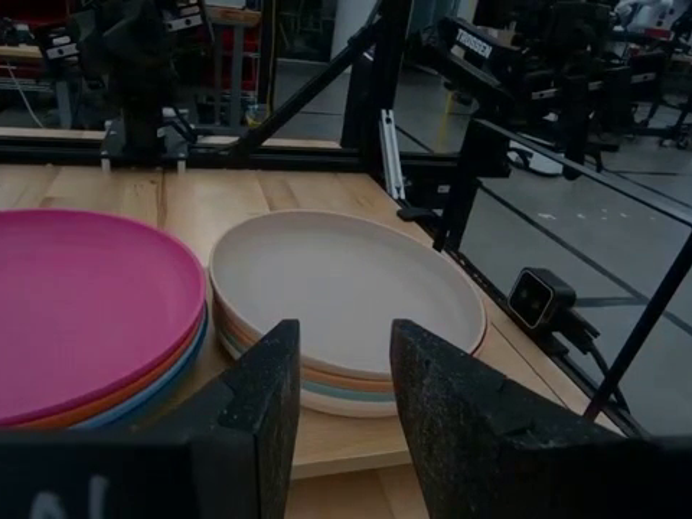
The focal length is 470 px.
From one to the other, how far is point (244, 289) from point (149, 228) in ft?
0.26

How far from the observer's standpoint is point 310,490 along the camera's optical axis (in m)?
0.27

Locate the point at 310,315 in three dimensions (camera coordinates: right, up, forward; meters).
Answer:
(-0.027, -0.041, 0.346)

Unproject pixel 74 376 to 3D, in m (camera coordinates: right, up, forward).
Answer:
(-0.134, -0.058, 0.219)

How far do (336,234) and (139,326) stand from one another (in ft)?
0.63

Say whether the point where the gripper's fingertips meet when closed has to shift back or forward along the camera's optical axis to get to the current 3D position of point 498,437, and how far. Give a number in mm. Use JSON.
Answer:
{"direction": "back", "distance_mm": 50}

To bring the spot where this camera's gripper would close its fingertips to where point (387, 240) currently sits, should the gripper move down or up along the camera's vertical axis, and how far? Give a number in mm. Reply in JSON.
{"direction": "up", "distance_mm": 37}

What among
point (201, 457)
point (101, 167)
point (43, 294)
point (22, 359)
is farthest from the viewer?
point (101, 167)

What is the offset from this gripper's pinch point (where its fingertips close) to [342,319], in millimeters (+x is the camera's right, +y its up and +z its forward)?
(-5, -25, 246)

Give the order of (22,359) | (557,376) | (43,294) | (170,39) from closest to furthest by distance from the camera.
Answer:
(22,359) < (43,294) < (557,376) < (170,39)

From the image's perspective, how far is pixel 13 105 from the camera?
2959 millimetres

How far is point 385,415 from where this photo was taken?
0.27 meters

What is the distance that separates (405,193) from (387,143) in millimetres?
89

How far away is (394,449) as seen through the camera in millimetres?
263

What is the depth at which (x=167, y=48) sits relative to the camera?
0.49m

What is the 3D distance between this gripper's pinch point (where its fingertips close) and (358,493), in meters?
0.21

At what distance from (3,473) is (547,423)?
0.06 m

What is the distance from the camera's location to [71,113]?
268.4 cm

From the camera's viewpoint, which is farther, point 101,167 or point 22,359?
point 101,167

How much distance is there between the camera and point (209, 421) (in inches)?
2.36

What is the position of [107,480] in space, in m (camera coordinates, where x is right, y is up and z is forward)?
(-0.018, -0.017, 0.033)

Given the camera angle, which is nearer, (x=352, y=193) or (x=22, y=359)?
(x=22, y=359)

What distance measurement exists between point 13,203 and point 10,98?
10.546 feet

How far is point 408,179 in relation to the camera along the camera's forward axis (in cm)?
79.5

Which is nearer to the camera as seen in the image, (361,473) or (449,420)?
(449,420)

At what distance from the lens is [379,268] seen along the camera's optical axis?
39.4 centimetres

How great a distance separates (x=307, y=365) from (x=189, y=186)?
0.49 metres
